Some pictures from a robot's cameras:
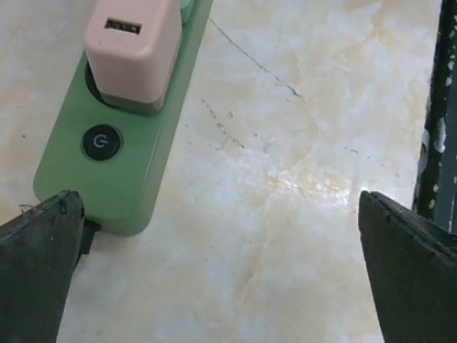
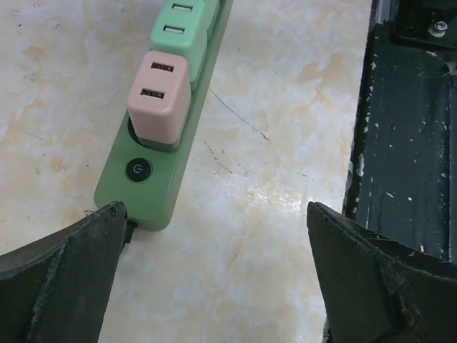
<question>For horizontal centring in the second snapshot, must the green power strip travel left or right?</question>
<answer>right</answer>
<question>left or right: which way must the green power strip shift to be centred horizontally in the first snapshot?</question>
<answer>right</answer>
